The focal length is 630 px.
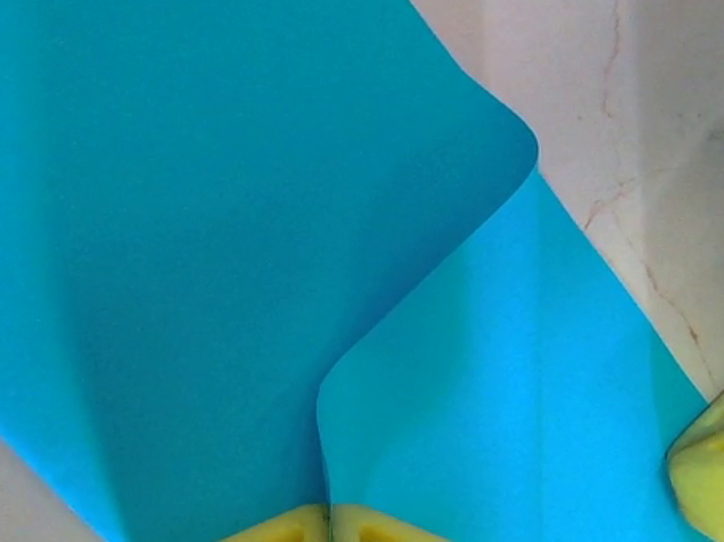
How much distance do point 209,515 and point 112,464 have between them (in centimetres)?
1.6

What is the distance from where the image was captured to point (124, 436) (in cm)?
8.7

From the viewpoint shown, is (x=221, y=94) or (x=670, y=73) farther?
(x=670, y=73)

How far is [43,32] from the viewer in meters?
0.09

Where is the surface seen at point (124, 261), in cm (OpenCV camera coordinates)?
(-3.5, -0.1, 9.0)

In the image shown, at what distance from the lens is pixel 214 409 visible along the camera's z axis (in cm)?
9.3

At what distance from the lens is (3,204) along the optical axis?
0.08 metres

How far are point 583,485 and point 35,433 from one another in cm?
9.6

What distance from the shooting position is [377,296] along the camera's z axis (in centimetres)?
10.6

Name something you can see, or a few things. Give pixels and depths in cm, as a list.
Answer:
- paper (131,243): 9.1 cm
- pale marbled table (704,83): 14.7 cm

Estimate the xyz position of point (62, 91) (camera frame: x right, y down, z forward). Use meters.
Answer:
(-0.043, -0.026, 0.089)

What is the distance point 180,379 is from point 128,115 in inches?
1.59

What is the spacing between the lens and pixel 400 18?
0.378 feet

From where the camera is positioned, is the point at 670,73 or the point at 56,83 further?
the point at 670,73

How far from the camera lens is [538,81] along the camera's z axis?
128 mm

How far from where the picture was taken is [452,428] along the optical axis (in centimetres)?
10.7

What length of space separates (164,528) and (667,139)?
127 mm

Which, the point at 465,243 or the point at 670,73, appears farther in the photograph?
the point at 670,73
